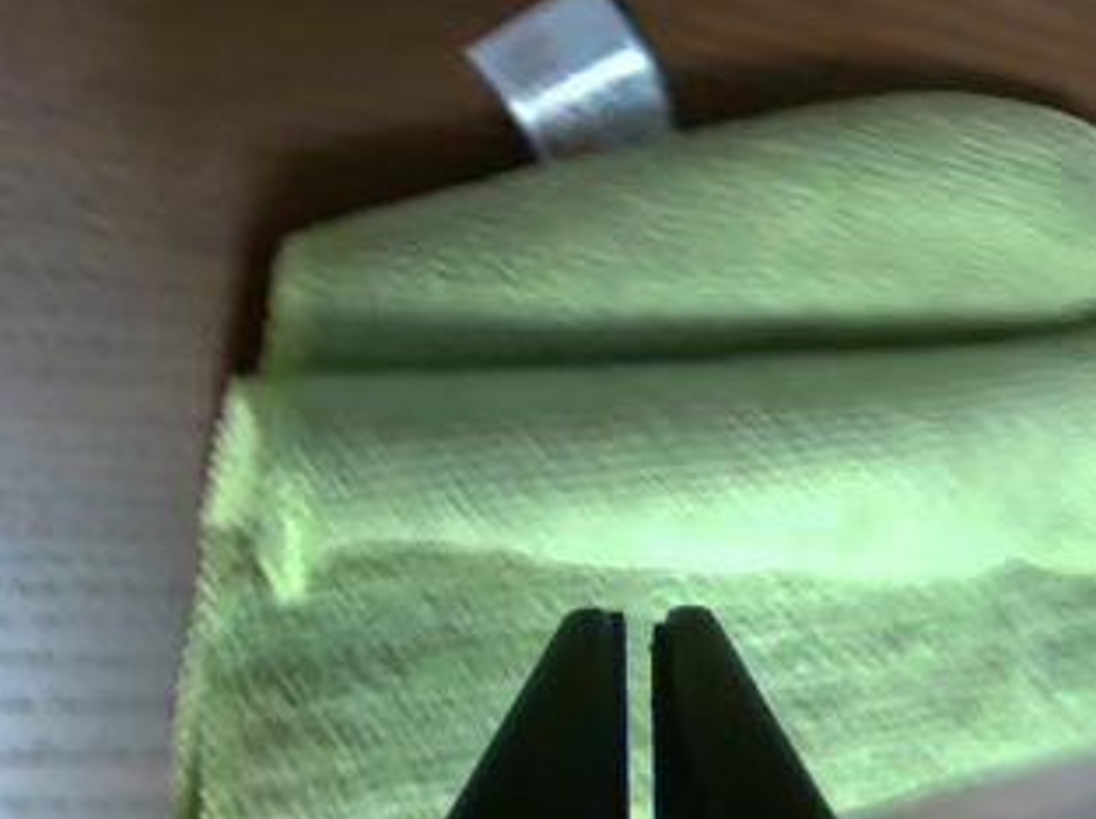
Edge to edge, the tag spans 0.023 m.
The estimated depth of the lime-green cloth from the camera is 0.190 m.
